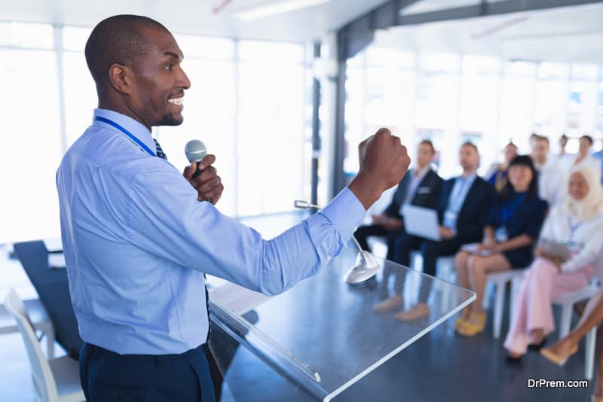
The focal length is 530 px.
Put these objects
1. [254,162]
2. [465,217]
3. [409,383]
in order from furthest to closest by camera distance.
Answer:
1. [254,162]
2. [465,217]
3. [409,383]

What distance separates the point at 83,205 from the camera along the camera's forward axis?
1.00 meters

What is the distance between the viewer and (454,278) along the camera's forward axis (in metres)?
4.95

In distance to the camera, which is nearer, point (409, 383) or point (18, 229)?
point (409, 383)

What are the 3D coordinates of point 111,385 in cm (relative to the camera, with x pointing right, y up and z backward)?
(-41, -40, -116)

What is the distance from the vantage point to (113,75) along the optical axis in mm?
1064

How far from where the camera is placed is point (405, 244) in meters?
4.84

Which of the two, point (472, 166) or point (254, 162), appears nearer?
point (472, 166)

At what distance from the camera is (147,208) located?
0.93m

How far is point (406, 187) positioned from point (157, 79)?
4.38 metres

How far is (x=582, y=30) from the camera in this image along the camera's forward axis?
25.1 ft

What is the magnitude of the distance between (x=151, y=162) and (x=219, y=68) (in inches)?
296

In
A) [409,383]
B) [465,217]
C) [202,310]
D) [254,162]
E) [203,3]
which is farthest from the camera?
[254,162]

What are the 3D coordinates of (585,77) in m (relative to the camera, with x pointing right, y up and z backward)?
(4.96, 2.16, -9.30)

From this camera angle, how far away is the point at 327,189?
901 centimetres

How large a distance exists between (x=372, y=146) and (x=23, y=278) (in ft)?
17.7

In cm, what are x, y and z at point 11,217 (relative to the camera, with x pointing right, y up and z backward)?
(-410, -23, -752)

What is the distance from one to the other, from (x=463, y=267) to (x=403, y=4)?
447cm

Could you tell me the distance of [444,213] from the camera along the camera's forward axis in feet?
15.9

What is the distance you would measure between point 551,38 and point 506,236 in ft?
18.7

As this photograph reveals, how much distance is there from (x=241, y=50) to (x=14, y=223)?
4.15 meters

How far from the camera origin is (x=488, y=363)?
11.7 feet

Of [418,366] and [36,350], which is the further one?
[418,366]
